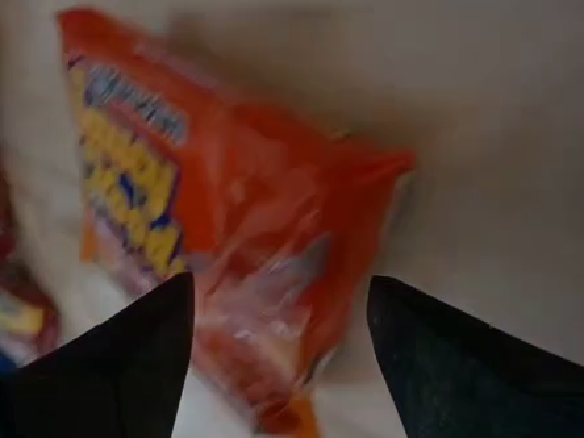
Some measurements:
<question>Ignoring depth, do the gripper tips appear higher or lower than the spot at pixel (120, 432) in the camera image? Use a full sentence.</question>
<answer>In the camera image, the gripper tips appear higher than the spot at pixel (120, 432).</answer>
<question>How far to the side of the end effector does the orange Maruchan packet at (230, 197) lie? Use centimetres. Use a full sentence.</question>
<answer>I need to move sideways to line up with the orange Maruchan packet at (230, 197), and the move is 1.5 cm left.</answer>
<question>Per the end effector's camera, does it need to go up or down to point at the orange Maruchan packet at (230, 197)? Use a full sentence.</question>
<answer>For pointing at the orange Maruchan packet at (230, 197), the required shift in the wrist image is up.</answer>
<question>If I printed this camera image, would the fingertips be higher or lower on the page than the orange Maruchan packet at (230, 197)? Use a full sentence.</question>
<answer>In the camera image, the fingertips appear lower than the orange Maruchan packet at (230, 197).</answer>
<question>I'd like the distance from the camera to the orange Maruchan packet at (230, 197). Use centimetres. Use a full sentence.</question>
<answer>The estimated depth of the orange Maruchan packet at (230, 197) from the camera is 11.2 cm.</answer>
